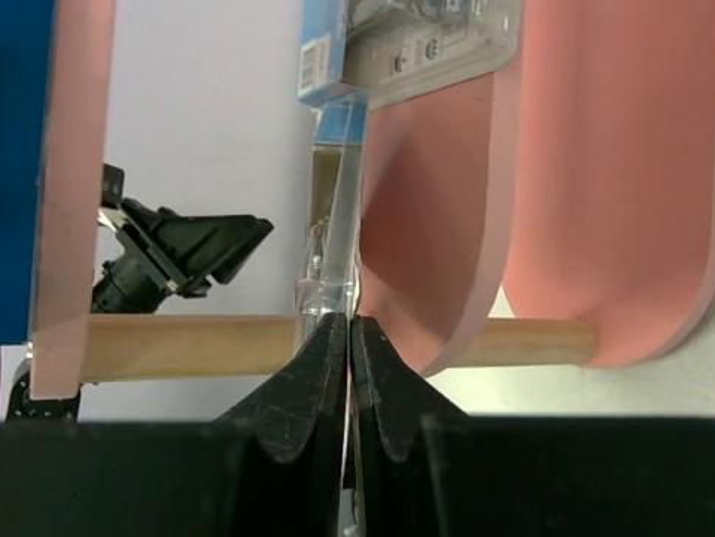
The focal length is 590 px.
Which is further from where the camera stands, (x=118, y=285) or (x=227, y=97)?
(x=227, y=97)

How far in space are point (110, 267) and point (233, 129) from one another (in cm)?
40.2

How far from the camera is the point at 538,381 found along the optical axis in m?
0.473

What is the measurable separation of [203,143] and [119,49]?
17.0 cm

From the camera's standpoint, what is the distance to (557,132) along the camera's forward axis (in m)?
0.426

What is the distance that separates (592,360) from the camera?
0.393 m

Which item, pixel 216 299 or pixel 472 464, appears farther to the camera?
pixel 216 299

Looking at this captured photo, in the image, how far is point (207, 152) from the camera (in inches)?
34.15

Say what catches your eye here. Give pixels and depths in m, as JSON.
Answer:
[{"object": "beige post", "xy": [192, 348], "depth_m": 0.264}]

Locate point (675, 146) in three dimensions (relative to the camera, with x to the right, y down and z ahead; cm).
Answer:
(19.0, -7.2, 34.6)

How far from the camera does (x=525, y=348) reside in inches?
14.28

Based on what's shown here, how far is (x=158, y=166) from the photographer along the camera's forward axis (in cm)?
83.5

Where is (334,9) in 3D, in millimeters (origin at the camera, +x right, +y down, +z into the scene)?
(-13, -150, 332)

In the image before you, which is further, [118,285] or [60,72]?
[118,285]

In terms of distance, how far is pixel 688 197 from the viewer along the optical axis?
0.338 metres

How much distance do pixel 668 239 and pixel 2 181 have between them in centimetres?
34.1

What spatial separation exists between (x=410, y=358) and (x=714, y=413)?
19.7cm

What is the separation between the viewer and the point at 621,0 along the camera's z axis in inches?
14.90
